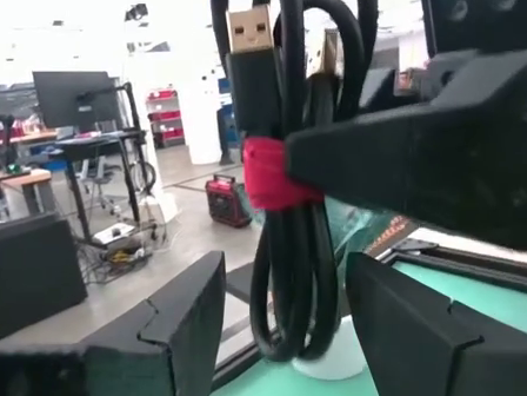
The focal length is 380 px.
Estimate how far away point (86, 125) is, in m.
3.201
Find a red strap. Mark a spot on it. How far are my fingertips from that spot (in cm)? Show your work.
Where the fingertips would meet: pixel (288, 267), depth ~ 11.0 cm
Red strap: pixel (277, 192), depth ~ 9.9 cm
Ahead = object depth - fingertip depth = 9.9 - 11.0 = -1.1 cm
Right of the fingertips ~ -0.4 cm
Down from the fingertips ~ -2.1 cm
Straight-line distance = sqrt(ahead**2 + right**2 + down**2) = sqrt((-1.1)**2 + (-0.4)**2 + (-2.1)**2) = 2.4 cm
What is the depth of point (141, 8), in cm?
473.1
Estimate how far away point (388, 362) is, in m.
0.080
